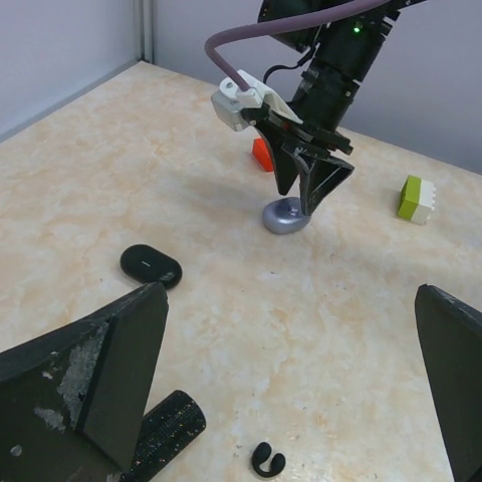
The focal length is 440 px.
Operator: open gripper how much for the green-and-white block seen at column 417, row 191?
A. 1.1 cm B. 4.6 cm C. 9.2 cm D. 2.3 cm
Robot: B
